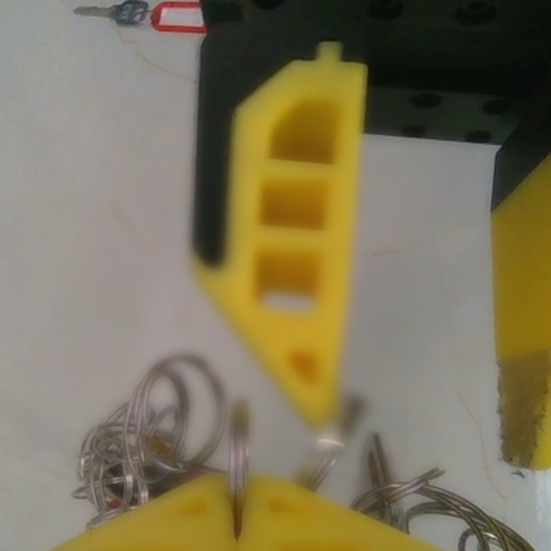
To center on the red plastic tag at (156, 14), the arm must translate left.
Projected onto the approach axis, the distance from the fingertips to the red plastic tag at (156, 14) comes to 0.370 metres.
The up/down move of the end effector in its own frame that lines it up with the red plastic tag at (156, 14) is 0.067 metres up.
